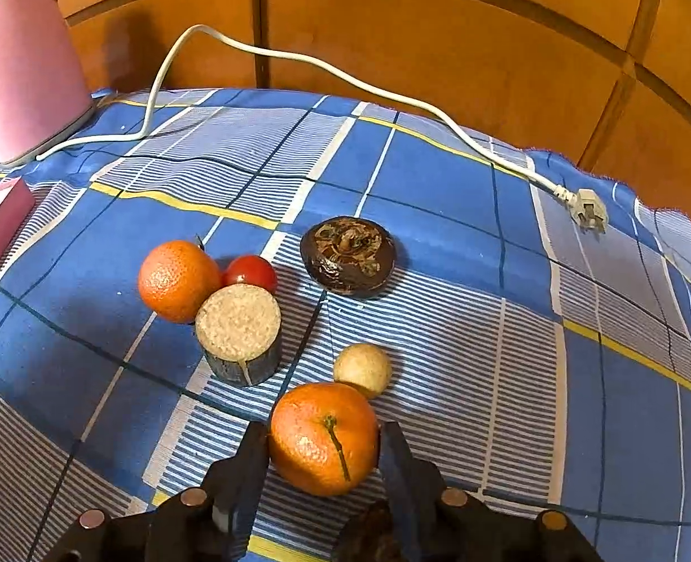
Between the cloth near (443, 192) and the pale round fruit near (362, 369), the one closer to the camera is the pale round fruit.
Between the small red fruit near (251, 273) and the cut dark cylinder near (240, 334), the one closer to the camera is the cut dark cylinder.
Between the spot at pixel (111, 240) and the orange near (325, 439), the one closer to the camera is the orange near (325, 439).
